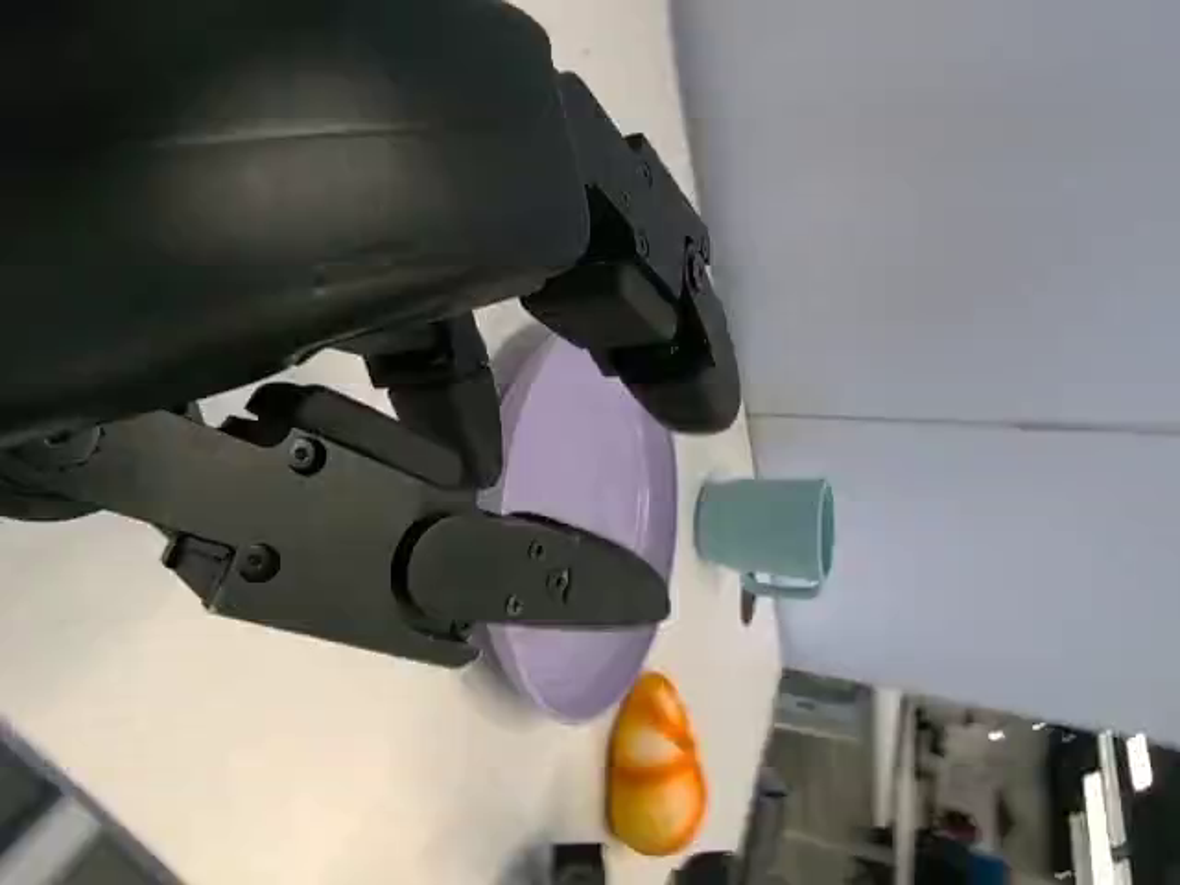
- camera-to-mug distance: 55.0 cm
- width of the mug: 11.2 cm
